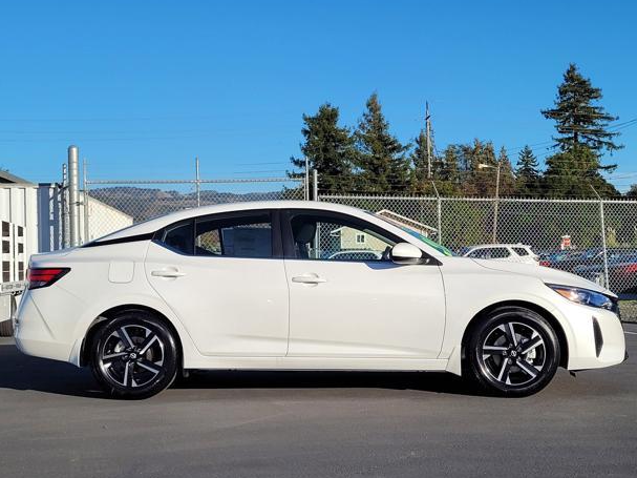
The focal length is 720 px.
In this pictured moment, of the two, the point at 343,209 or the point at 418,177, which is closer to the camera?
the point at 343,209

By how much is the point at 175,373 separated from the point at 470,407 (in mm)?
2289

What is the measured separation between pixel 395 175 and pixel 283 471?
4838 cm

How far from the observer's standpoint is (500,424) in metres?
4.97

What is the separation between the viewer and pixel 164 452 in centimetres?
447

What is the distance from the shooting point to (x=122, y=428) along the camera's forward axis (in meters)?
4.98

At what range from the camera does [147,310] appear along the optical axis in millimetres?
5656

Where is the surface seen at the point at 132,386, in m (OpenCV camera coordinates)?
(-1.45, 1.15, 5.62)

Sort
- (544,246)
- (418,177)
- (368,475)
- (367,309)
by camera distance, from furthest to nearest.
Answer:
(418,177) > (544,246) > (367,309) > (368,475)

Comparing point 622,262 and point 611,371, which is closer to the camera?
point 611,371

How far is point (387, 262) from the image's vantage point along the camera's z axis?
5661mm

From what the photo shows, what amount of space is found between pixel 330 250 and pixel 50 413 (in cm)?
271

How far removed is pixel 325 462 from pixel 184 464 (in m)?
0.83

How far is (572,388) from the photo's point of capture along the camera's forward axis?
6171mm

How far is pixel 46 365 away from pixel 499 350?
4732mm

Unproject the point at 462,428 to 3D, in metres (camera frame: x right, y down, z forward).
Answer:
(0.98, 1.29, 4.92)

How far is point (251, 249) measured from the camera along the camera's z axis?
5793mm

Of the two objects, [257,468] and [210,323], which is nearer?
[257,468]

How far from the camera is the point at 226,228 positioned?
5.89 m

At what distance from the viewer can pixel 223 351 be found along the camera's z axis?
558cm

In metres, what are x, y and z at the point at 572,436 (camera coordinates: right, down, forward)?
(1.69, 1.31, 4.78)

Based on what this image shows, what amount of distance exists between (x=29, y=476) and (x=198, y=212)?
252 cm

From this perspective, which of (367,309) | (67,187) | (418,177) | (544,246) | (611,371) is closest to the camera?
(367,309)
